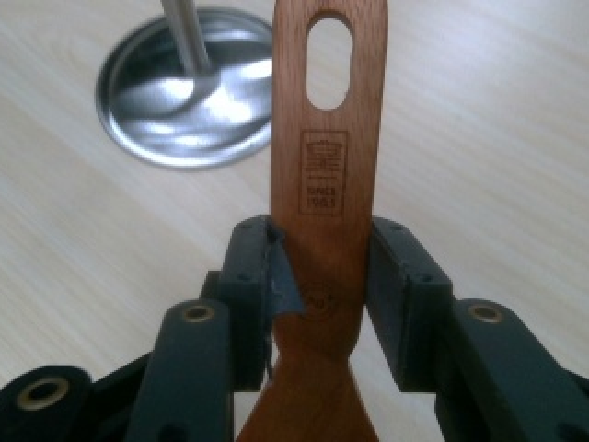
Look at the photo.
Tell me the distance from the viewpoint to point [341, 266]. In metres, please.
0.096
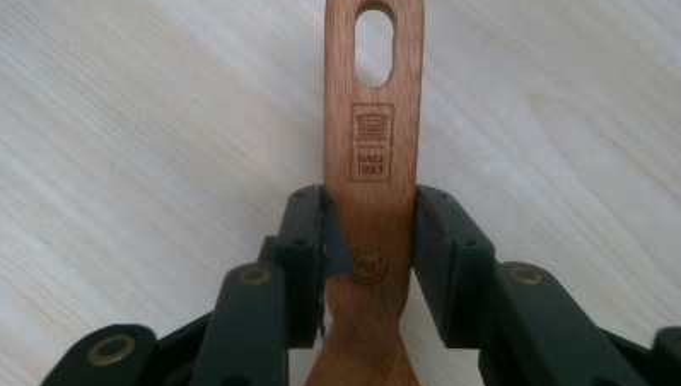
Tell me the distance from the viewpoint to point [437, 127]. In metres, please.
0.143
